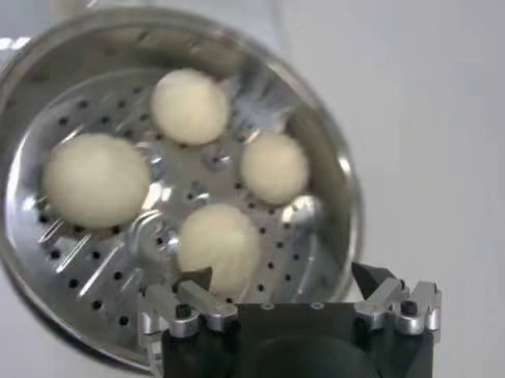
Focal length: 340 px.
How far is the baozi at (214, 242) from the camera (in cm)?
28.5
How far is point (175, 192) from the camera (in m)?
0.318
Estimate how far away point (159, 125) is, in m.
0.327
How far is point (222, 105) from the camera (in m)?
0.338
